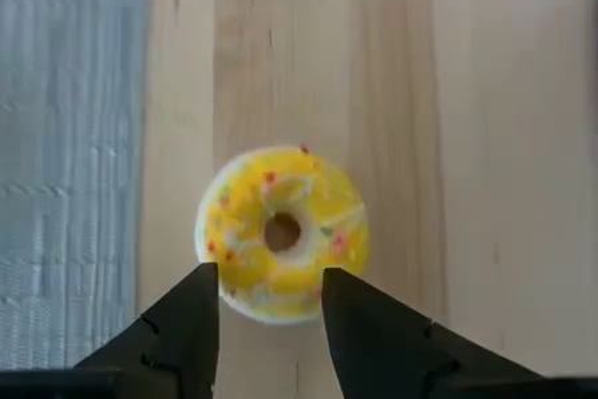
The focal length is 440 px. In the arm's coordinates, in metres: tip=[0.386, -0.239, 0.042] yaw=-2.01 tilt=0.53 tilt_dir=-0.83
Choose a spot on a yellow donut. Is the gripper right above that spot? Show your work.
Yellow donut: pixel (277, 184)
Where the gripper would land: (269, 284)
Offset right in the image: about 0.003 m
Offset up in the image: about 0.027 m
Image right, in the arm's axes = (cos(yaw), sin(yaw)) = (cos(-2.01), sin(-2.01)) = (-0.425, -0.905)
Image up, in the arm's axes = (-sin(yaw), cos(yaw)) = (0.905, -0.425)
Move = offset right * image right + offset up * image up = 0.003 * (-0.425, -0.905) + 0.027 * (0.905, -0.425) = (0.023, -0.014) m
Target = tip + move = (0.386, -0.239) + (0.023, -0.014) = (0.409, -0.253) m
Length of the move = sqrt(0.023^2 + (-0.014)^2) = 0.027 m
Lined up (within 0.02 m)? 0.027 >= 0.02, so no
